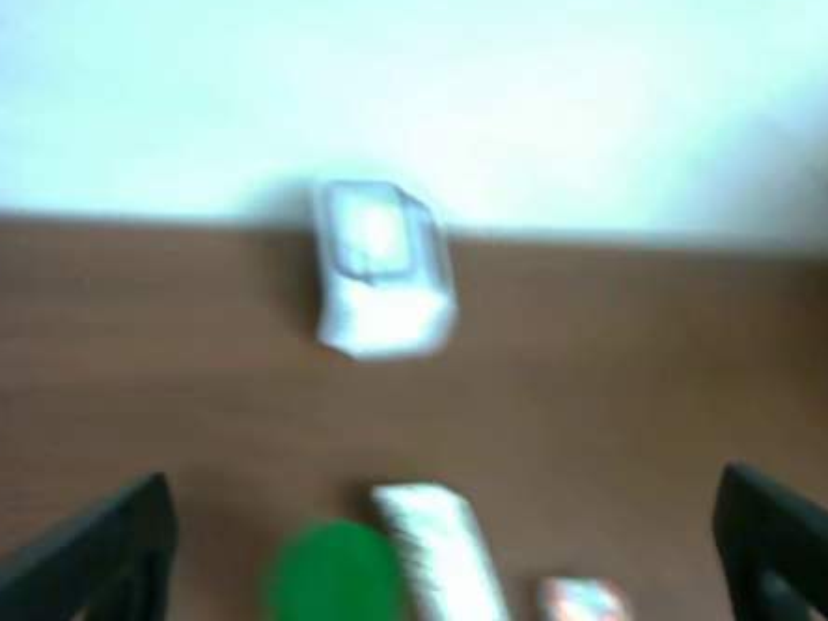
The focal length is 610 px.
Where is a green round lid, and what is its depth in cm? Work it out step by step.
Location: (338, 577)
Opposite edges: (275, 570), (398, 570)
Size in pixels = 398 - 275 = 123 px
Real size ~ 6.6 cm
Depth = focal length * real size / size in pixels = 610 * 6.6 / 123 = 32.7 cm
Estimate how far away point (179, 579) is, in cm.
36.3
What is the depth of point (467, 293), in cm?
59.5
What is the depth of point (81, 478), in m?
0.375
